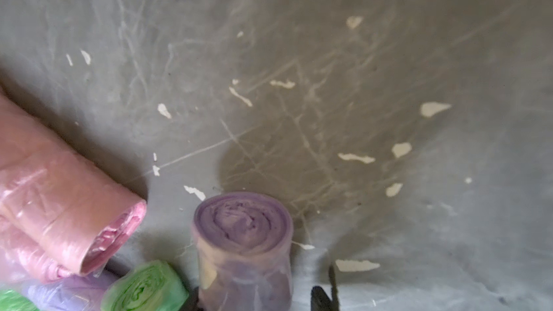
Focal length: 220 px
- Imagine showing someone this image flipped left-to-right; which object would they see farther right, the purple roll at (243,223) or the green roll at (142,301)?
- The green roll.
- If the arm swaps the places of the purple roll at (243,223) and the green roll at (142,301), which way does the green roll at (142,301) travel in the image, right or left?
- Right.
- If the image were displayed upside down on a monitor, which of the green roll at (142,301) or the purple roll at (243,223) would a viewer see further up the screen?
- The green roll.
